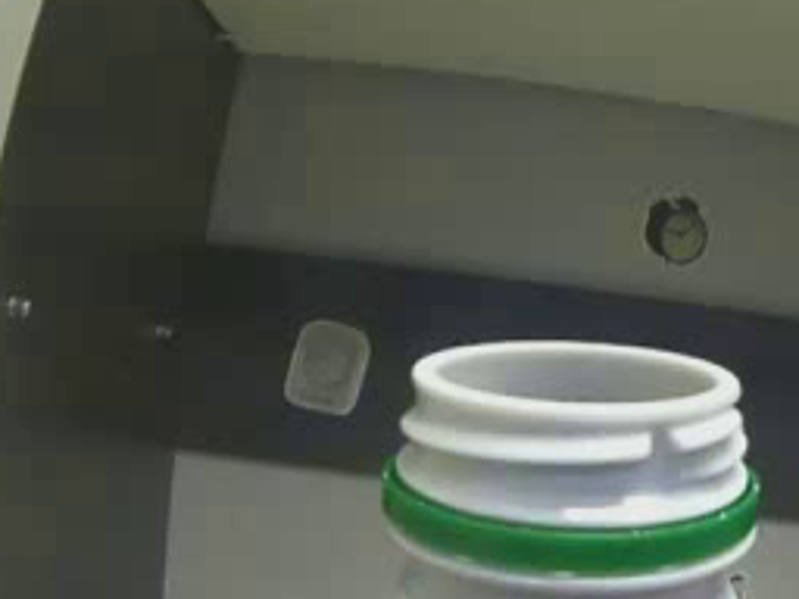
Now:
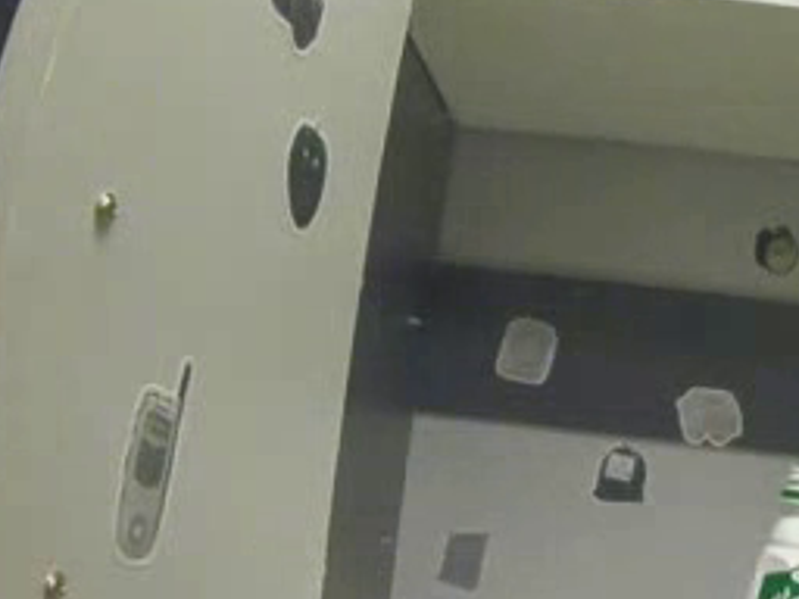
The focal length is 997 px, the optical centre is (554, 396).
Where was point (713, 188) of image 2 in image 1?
[592, 145]
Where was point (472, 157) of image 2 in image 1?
[260, 94]
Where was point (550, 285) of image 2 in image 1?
[366, 276]
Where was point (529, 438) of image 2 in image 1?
[329, 486]
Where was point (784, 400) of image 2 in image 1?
hidden
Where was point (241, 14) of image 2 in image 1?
out of view
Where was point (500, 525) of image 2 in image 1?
out of view
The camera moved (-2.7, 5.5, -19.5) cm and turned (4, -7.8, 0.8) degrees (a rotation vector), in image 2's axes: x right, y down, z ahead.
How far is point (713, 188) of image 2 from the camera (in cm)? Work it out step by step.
Same point in image 1: (592, 145)
Lens distortion: too large to triangulate
Depth by eye: about 72.2 cm
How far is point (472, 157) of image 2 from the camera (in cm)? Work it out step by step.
Same point in image 1: (260, 94)
Lens distortion: too large to triangulate
Depth by eye: about 71.9 cm
